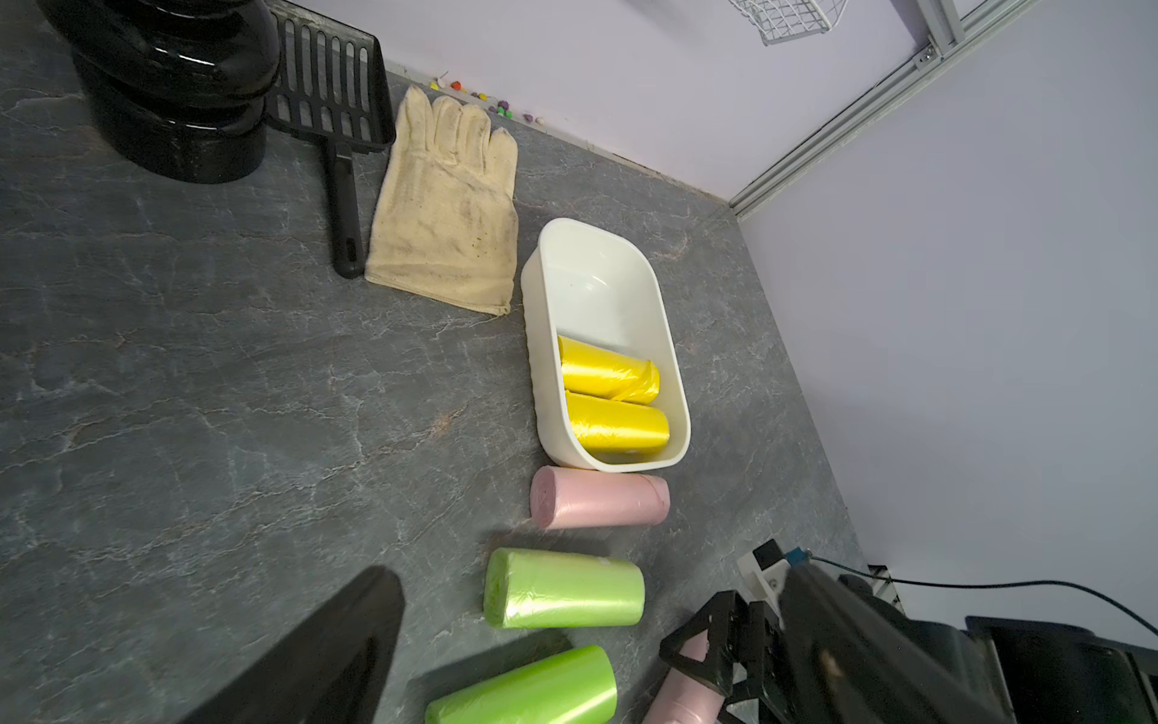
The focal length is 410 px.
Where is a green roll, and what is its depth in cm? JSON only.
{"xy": [549, 589], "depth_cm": 30.0}
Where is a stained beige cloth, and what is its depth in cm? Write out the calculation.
Location: (444, 234)
Edge pixels: (383, 184), (516, 215)
Span in the image = sqrt((516 - 383)^2 + (215 - 184)^2) = 137 px
Physical span: about 13.4 cm
Depth = focal length * physical span / span in the image = 410 * 13.4 / 137 = 40.1 cm
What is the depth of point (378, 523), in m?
0.286
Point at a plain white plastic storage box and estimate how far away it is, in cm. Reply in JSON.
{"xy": [593, 300], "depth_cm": 49.8}
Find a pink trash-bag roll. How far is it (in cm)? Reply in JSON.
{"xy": [576, 499], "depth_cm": 33.9}
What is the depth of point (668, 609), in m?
0.412
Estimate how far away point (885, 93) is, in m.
0.703
